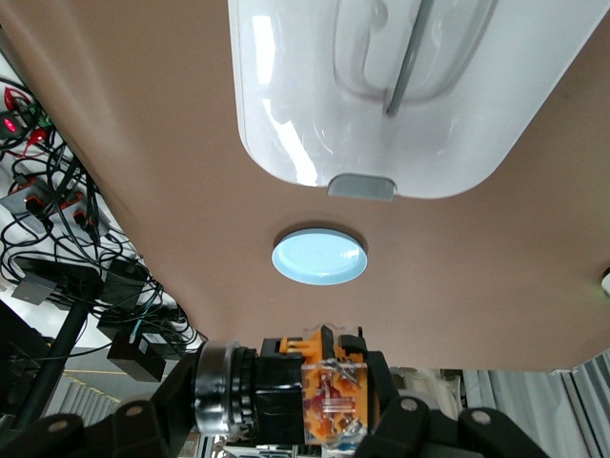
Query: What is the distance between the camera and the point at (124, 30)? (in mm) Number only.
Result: 408
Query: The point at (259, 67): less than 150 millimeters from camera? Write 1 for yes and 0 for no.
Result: 0
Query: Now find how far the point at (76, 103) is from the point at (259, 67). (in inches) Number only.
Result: 13.9
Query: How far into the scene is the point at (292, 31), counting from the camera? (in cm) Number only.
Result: 25.0
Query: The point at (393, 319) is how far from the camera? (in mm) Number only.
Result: 977
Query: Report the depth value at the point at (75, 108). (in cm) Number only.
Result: 49.4
